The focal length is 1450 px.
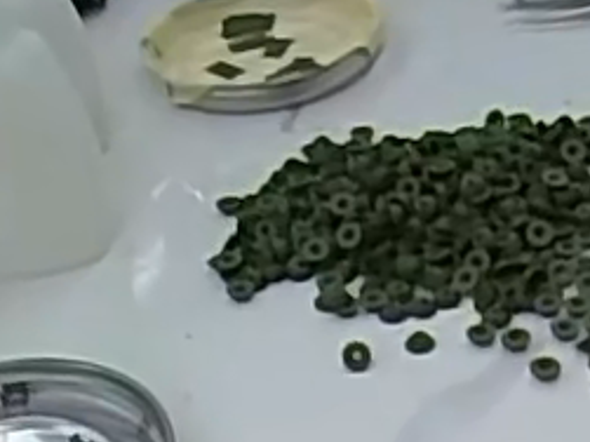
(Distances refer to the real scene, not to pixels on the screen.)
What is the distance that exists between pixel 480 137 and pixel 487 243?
4.8 cm

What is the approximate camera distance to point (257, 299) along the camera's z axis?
38.0 cm

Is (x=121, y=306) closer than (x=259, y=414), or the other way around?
(x=259, y=414)

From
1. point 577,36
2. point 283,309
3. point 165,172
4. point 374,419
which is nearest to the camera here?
point 374,419

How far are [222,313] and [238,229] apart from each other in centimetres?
3.4

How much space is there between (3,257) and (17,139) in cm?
3.3

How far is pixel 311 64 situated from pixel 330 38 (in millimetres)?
15

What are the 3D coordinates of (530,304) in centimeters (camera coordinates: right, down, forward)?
(5.9, 2.1, 36.1)

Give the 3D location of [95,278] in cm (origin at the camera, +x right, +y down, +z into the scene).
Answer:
(-5.4, 1.6, 39.4)

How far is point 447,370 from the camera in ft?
1.137

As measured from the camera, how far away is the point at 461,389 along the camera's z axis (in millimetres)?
341

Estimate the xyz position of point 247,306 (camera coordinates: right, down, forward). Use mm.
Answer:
(-12, 22, 378)

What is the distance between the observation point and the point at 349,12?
500mm

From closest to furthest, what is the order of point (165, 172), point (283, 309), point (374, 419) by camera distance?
point (374, 419) → point (283, 309) → point (165, 172)

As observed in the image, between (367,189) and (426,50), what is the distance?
11.2 centimetres

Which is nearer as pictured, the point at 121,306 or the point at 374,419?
the point at 374,419

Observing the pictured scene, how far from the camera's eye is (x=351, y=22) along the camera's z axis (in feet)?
1.621

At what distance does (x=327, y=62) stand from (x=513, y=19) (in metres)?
0.068

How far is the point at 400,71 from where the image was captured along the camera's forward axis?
47.9 centimetres

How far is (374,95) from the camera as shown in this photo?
18.34 inches

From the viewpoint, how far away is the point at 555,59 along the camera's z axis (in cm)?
48.4

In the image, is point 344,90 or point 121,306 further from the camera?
point 344,90

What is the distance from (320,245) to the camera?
385 millimetres
